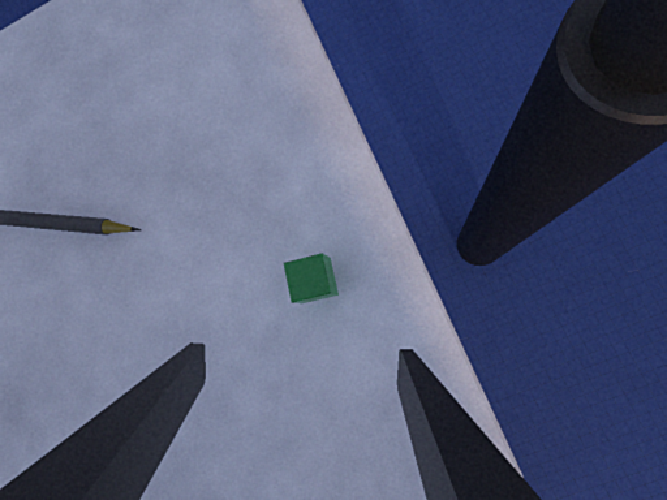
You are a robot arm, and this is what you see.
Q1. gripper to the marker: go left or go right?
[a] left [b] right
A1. a

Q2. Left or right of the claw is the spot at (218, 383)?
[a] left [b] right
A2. a

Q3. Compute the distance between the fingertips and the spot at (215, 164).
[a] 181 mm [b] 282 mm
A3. a

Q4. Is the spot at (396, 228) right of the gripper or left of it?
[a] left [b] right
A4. b

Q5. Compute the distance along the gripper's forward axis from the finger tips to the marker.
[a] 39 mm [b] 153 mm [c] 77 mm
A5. b

